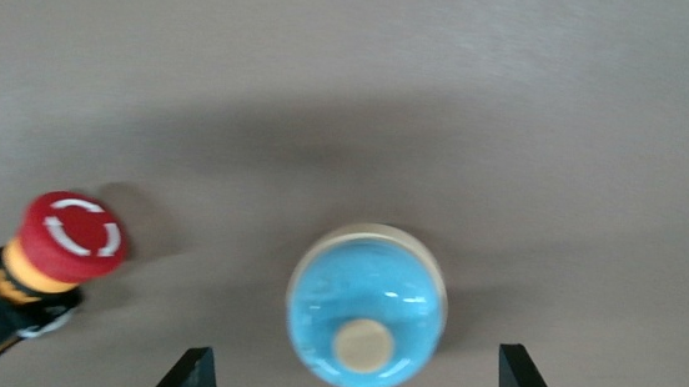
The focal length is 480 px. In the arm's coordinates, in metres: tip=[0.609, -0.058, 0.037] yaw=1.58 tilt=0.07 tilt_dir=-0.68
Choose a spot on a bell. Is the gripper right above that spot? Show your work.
Bell: pixel (365, 305)
Going straight down, the gripper lands at: (358, 343)
Gap right in the image ≈ 0.002 m
Gap up in the image ≈ 0.013 m
Image right, in the arm's axes = (cos(yaw), sin(yaw)) = (cos(1.58), sin(1.58)) = (-0.009, 1.000)
Image up, in the arm's axes = (-sin(yaw), cos(yaw)) = (-1.000, -0.009)
Move = gap right × image right + gap up × image up = 0.002 × (-0.009, 1.000) + 0.013 × (-1.000, -0.009) = (-0.013, 0.002) m
Target = tip + move = (0.609, -0.058) + (-0.013, 0.002) = (0.596, -0.056) m
Length of the move = √((-0.013)² + 0.002²) = 0.013 m
Lined up (within 0.02 m)? 0.013 < 0.02, so yes
